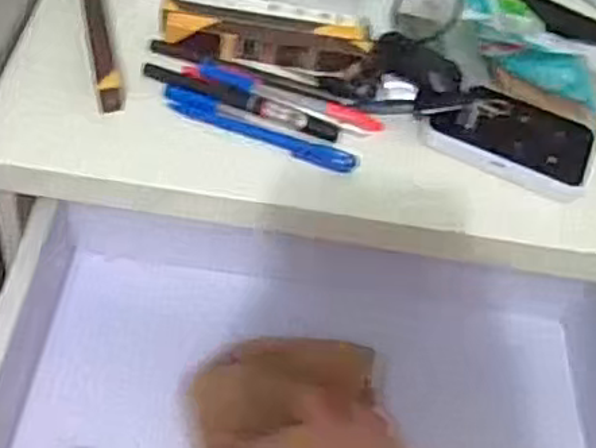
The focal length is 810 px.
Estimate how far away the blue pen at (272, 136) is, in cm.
51.8
